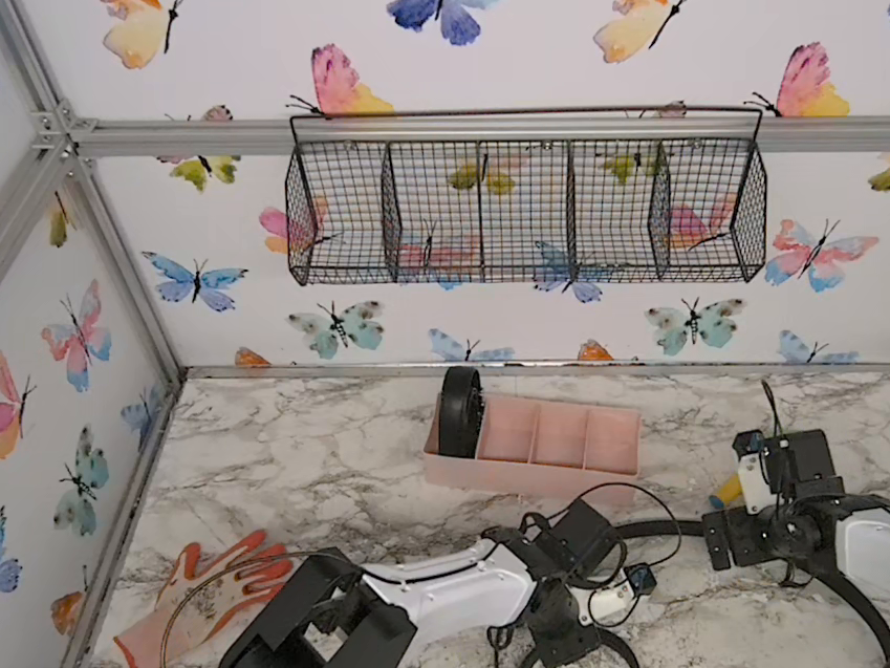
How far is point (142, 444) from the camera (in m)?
1.201
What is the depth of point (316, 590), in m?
0.535
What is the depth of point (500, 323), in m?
1.229
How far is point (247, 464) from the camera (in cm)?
112.4
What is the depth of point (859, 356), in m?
1.265
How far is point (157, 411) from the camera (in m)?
1.246
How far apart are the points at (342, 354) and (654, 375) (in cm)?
49.5
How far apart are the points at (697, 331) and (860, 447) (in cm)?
29.6
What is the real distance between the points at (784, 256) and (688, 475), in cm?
34.5
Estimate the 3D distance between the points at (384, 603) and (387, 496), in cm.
55.8
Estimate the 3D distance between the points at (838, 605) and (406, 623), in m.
0.664
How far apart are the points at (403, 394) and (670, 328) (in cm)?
43.1
